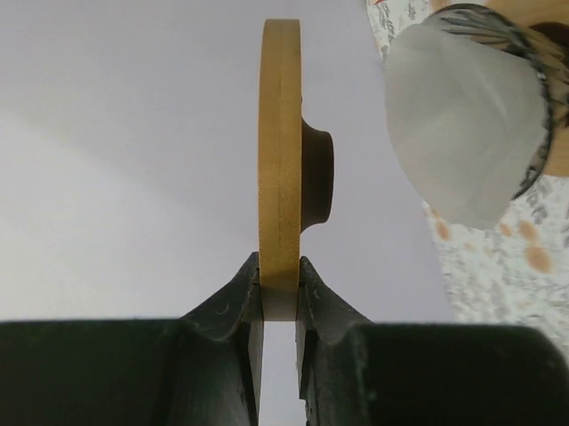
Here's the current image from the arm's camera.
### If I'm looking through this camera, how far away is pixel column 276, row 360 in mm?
670 mm.

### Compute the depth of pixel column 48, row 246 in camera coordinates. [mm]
552 mm.

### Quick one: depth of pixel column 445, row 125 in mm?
213 mm.

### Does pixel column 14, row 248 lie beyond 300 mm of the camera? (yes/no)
Yes.

